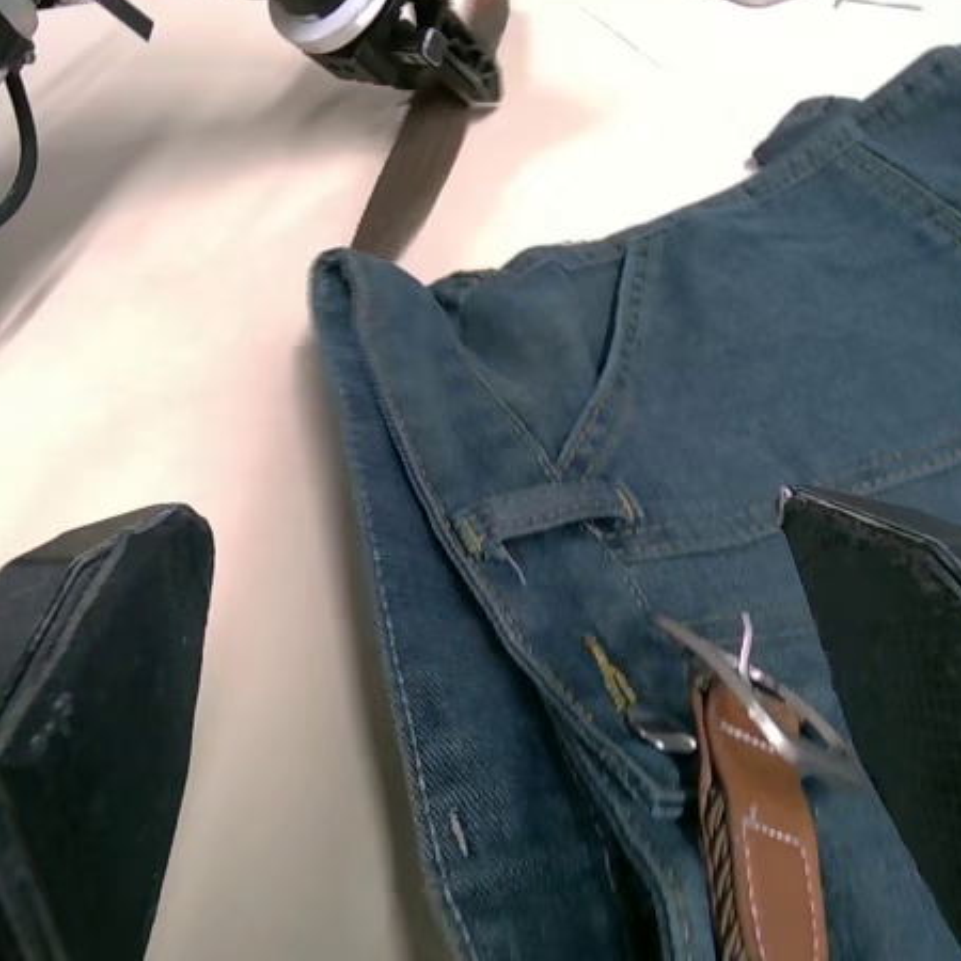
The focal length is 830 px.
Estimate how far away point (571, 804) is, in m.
0.16
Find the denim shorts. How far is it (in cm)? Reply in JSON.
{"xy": [885, 319], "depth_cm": 27.7}
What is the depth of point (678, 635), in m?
0.19
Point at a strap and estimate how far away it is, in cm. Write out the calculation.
Position in the image: (763, 859)
Endpoints: (700, 826), (811, 815)
Size in the image = sqrt((811 - 700)^2 + (826 - 815)^2) = 112 px
Actual size: about 2.0 cm
Depth = focal length * actual size / size in the image = 830 * 2.0 / 112 = 14.8 cm
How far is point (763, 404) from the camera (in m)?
0.25
